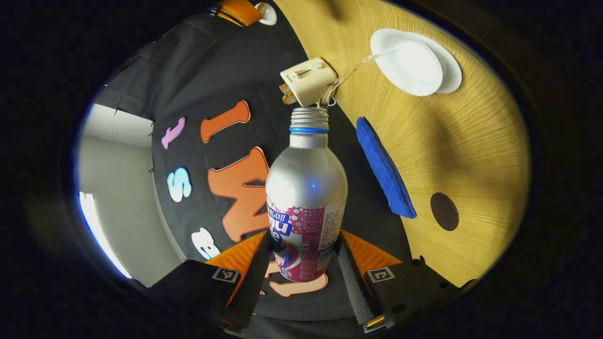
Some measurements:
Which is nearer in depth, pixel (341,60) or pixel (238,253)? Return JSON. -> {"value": "pixel (238,253)"}
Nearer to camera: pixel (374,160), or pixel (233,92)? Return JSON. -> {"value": "pixel (374,160)"}
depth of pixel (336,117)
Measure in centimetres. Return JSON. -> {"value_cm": 47.9}
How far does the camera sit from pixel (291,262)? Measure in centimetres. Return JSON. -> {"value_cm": 10.2}
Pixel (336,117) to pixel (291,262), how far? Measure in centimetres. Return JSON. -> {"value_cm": 49.8}
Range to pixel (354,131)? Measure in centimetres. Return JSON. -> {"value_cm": 45.4}
